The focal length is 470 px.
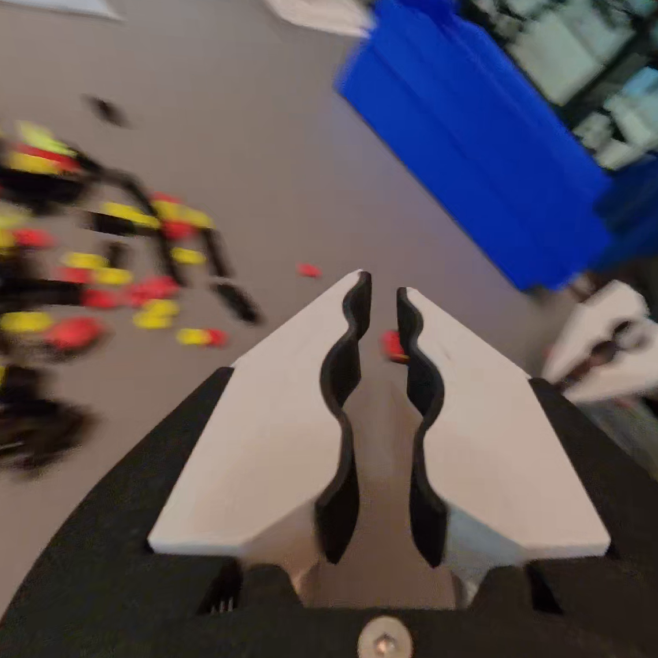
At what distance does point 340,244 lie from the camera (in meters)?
0.319

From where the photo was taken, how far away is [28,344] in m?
0.180

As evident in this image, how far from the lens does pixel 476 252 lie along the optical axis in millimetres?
444

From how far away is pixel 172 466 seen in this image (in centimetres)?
8.0

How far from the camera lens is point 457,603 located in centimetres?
21.6

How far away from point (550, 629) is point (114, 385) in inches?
6.84

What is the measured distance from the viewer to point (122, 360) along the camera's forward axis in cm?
19.4

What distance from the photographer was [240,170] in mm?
299

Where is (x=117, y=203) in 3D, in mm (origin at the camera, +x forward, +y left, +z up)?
(234, 96, 59)

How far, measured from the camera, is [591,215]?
0.375 meters

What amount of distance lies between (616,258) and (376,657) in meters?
2.117

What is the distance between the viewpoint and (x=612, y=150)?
2.806 m

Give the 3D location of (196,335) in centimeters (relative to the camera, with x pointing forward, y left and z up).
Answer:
(21.4, 5.6, -0.3)

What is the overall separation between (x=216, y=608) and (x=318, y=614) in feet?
0.050

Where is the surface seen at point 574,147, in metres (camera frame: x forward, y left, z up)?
(0.529, -0.301, 0.222)
